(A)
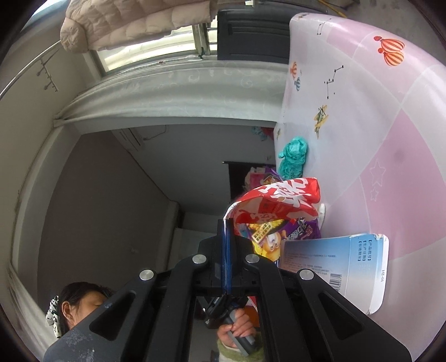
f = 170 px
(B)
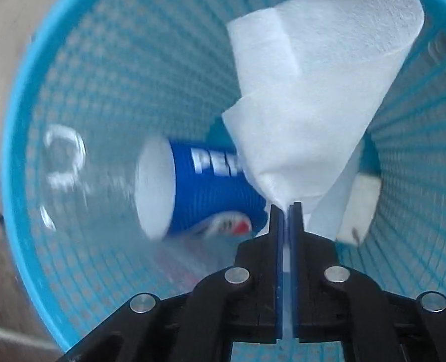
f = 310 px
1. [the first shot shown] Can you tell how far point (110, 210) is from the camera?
82.0 inches.
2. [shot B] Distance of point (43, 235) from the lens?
Close to 6.6 inches.
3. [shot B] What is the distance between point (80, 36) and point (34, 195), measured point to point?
Around 3.8 inches.
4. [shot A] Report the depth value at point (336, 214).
7.3 inches from the camera.
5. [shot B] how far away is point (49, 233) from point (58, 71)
I'd say 3.8 inches.
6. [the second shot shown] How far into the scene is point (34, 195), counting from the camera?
The camera is 6.5 inches from point (34, 195).
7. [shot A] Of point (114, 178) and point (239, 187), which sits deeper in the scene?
Point (239, 187) is the more distant one.
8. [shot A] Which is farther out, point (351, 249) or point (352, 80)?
Point (352, 80) is deeper.
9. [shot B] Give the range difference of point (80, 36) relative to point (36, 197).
I'd say -1.1 inches.
